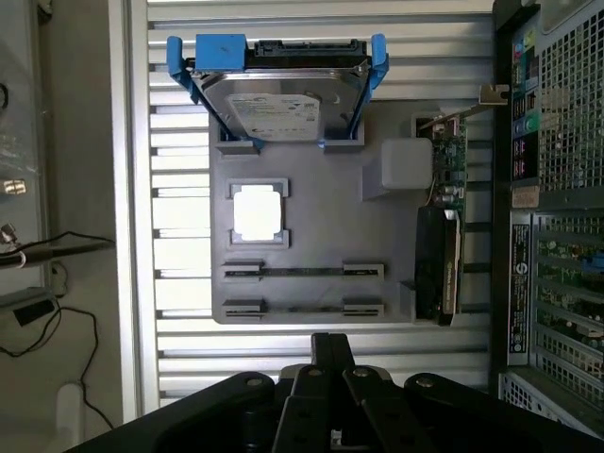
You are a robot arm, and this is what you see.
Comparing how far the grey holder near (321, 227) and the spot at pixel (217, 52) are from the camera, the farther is the grey holder near (321, 227).
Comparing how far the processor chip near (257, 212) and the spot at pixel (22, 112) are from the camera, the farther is the spot at pixel (22, 112).
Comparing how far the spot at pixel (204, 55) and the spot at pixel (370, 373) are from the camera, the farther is the spot at pixel (204, 55).
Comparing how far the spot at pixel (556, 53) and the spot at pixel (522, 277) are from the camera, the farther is the spot at pixel (522, 277).
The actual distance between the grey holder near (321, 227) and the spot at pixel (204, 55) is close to 19.3cm.
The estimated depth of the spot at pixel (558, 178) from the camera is 27.3cm.
